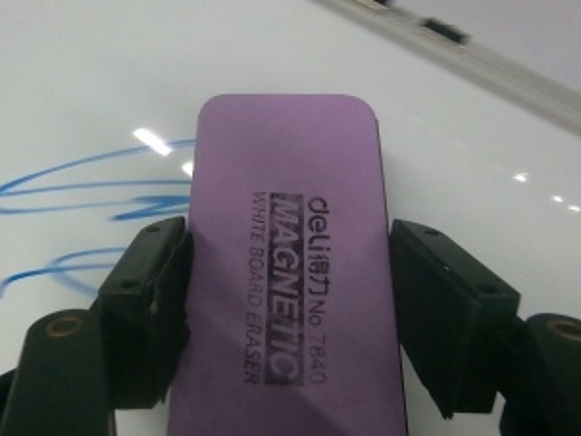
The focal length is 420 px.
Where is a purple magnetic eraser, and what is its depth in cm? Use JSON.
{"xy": [287, 392], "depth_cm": 7.9}
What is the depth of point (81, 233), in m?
0.13
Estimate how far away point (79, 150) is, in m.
0.14
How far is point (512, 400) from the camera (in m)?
0.07
